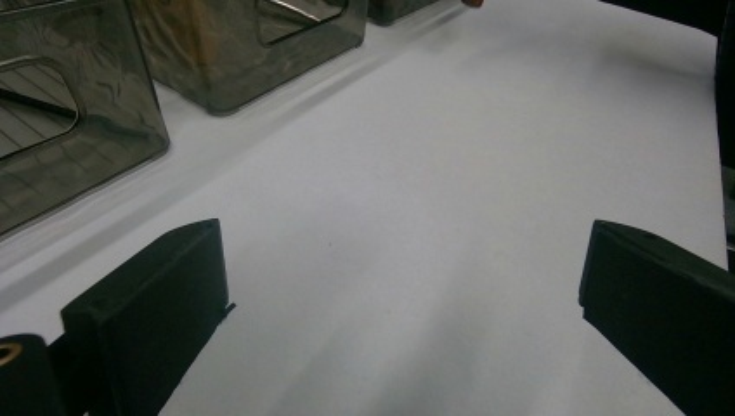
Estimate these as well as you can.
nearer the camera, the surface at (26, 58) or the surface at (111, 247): The surface at (26, 58).
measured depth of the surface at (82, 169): 0.159 m.
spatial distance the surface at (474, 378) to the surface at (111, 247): 0.152 m.
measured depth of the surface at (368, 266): 0.163 m.
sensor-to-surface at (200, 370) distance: 0.126 m.
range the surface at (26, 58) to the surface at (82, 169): 0.049 m.
